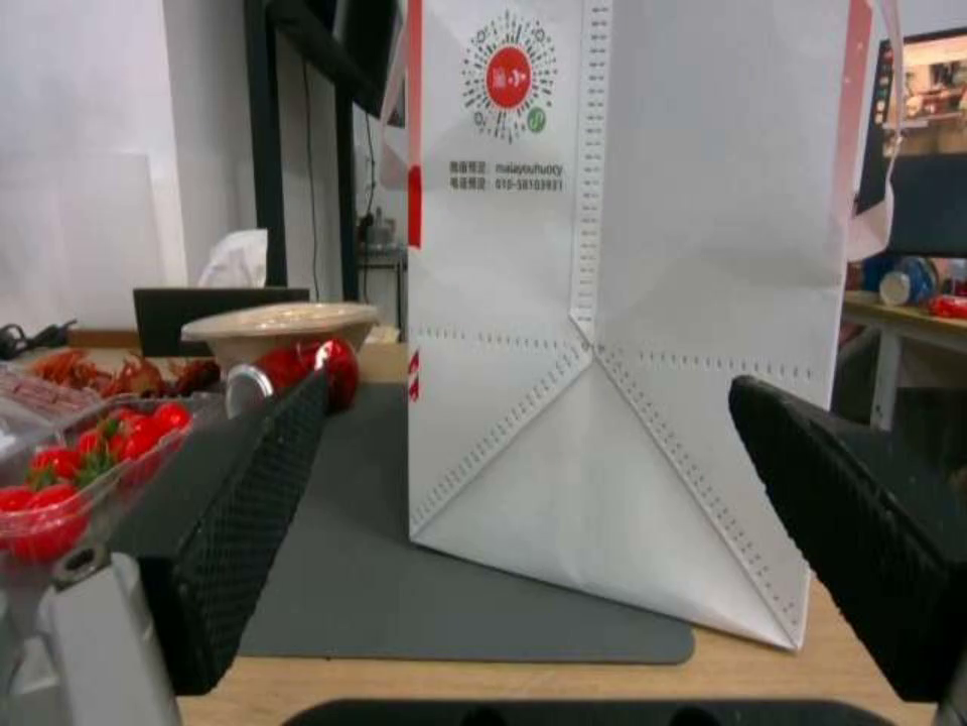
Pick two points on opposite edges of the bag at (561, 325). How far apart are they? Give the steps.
Real span ~ 19.5 cm
Edges: (408, 325), (838, 325)
Span in the image = 838 - 408 = 430 px
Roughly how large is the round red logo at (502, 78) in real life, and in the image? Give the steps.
Real span ~ 2.2 cm
Edges: (486, 78), (531, 78)
Span in the image = 531 - 486 = 45 px
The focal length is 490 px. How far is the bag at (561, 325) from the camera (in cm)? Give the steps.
Distance = focal length * real span / span in the image = 490 * 19.5 / 430 = 22.2 cm
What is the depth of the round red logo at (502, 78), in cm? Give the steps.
Distance = focal length * real span / span in the image = 490 * 2.2 / 45 = 24.0 cm
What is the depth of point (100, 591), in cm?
6.2
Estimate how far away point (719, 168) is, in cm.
19.9
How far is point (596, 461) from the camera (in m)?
0.238
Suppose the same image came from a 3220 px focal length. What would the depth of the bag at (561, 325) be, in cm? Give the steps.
Distance = focal length * real span / span in the image = 3220 * 19.5 / 430 = 146.0 cm
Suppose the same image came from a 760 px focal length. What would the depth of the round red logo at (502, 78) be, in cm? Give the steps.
Distance = focal length * real span / span in the image = 760 * 2.2 / 45 = 37.2 cm
